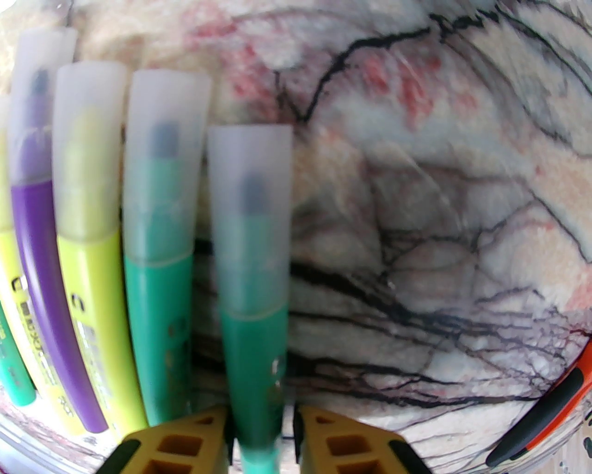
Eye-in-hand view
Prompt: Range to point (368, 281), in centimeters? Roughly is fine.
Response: 7 cm

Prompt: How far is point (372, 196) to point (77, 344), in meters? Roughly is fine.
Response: 0.09 m

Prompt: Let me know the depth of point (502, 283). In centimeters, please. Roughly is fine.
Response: 7 cm

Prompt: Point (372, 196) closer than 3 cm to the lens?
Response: Nope

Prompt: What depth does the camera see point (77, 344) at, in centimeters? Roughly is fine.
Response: 7 cm

